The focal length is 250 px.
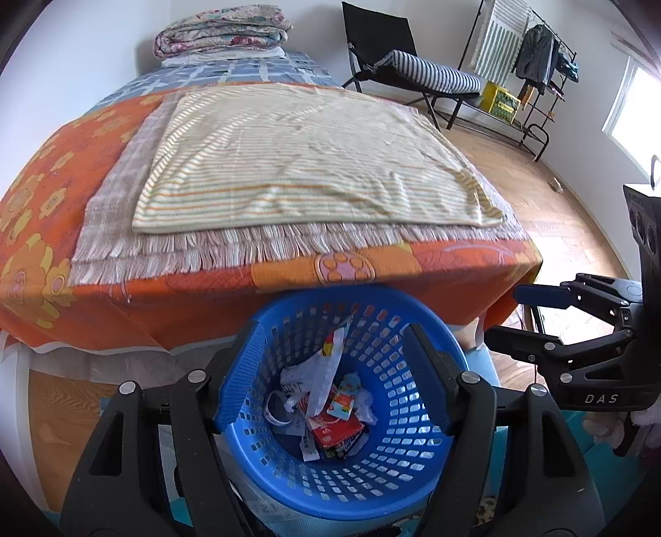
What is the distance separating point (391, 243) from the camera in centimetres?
25.7

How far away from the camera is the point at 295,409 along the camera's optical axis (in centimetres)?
35.4

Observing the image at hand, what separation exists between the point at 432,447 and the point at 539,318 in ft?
2.267

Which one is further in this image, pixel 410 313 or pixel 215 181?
pixel 410 313

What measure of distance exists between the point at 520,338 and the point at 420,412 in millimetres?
222

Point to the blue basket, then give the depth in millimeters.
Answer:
(417, 462), 203 millimeters

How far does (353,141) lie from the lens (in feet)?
1.206

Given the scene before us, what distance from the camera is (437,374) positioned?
0.077m

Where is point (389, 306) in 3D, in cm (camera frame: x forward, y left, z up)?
(29.3, -6.8, -5.4)

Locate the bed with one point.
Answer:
(124, 297)

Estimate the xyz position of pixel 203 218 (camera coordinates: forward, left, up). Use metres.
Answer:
(0.218, 0.121, 0.040)

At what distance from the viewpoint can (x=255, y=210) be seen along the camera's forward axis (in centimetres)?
23.7

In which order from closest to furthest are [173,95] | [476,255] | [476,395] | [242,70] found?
1. [476,395]
2. [476,255]
3. [173,95]
4. [242,70]

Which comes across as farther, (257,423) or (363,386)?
(363,386)

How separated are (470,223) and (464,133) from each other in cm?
186.5

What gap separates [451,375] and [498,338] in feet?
0.296

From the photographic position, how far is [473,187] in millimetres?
364

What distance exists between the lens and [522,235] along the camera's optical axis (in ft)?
1.178

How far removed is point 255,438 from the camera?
22.0 cm
